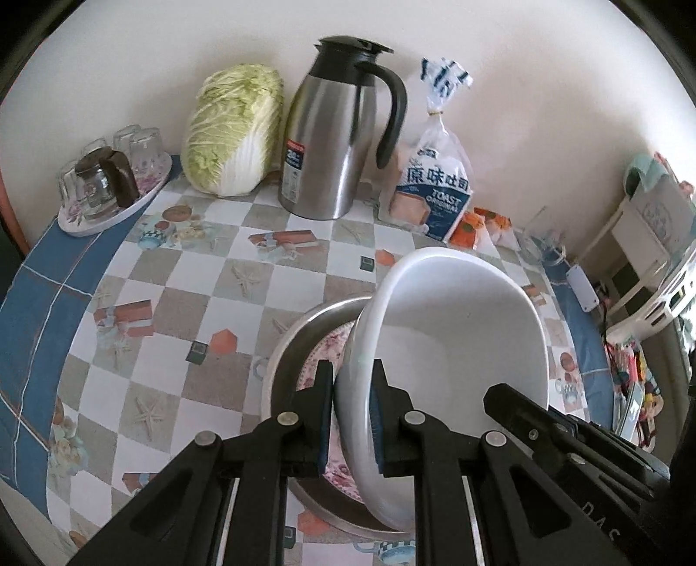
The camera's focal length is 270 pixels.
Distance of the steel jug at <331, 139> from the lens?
0.302 m
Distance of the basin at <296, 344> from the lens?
0.220 m
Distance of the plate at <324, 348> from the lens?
0.229 m
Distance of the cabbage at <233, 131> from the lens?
0.272 m
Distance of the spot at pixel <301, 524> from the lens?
0.174 m
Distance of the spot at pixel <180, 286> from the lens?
0.281 m
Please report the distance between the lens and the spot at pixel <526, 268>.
0.470 m
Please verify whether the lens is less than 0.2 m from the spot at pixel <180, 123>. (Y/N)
N
